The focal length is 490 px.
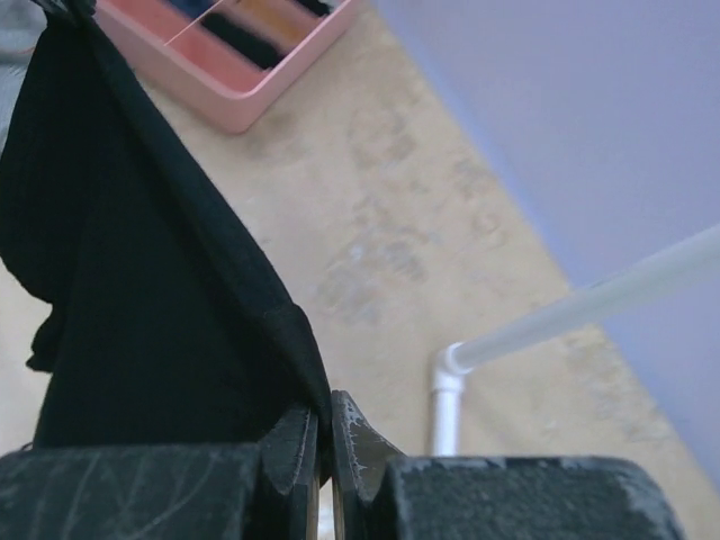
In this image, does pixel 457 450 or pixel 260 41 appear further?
pixel 260 41

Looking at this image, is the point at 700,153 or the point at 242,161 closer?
the point at 700,153

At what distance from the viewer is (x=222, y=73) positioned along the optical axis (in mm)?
576

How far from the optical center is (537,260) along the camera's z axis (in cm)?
65.1

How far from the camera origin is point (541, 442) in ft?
1.82

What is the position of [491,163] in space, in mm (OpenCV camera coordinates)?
(181, -148, 692)

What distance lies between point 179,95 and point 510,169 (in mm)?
437

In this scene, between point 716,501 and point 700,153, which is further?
point 716,501

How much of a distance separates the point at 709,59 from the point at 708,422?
399mm

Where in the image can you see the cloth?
[141, 304]

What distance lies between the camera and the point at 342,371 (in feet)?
1.71

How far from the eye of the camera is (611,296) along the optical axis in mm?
316

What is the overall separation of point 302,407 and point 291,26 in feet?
1.95

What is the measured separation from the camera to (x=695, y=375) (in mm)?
572

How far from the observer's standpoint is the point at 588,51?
53.0 cm

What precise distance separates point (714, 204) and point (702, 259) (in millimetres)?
288

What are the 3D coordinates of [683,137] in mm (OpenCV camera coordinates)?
(314, -128, 489)

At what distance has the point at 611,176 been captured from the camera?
56.4 centimetres
